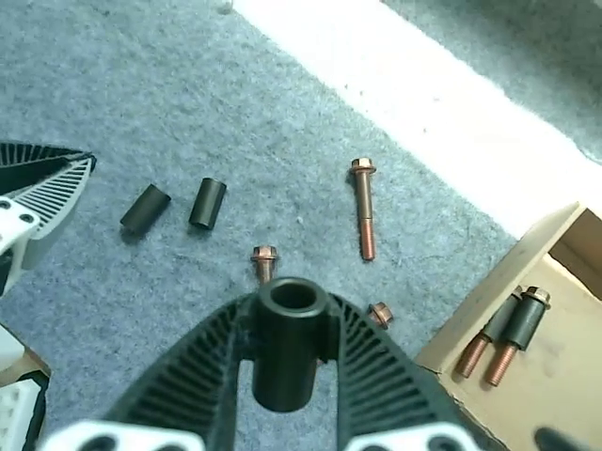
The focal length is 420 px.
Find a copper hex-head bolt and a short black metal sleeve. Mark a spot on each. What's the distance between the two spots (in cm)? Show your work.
Copper hex-head bolt: pixel (362, 166), depth: about 30.8 cm
Short black metal sleeve: pixel (208, 202), depth: about 29.5 cm
Difference in the image plane: about 11.2 cm
Depth difference = 30.8 - 29.5 = 1.3 cm
Total distance = sqrt(difference in the image plane^2 + depth difference^2) = sqrt(11.2^2 + 1.3^2) = 11.3 cm
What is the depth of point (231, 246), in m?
0.30
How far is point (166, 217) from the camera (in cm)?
30.6
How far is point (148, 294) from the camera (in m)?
0.29
